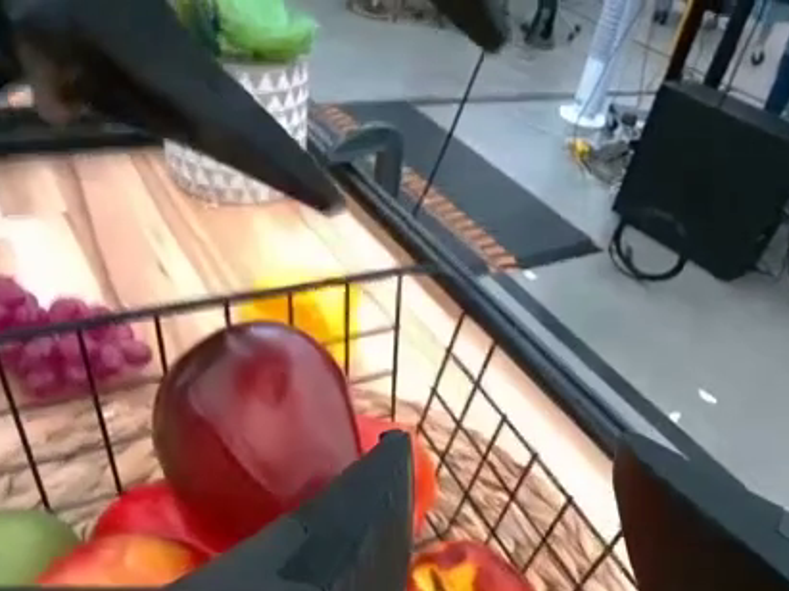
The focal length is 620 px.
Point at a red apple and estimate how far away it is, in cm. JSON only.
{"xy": [252, 413], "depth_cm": 22.7}
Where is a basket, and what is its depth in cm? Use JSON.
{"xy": [73, 453], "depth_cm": 34.0}
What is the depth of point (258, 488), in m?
0.220
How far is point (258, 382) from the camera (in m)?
0.233
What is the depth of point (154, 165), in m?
0.604
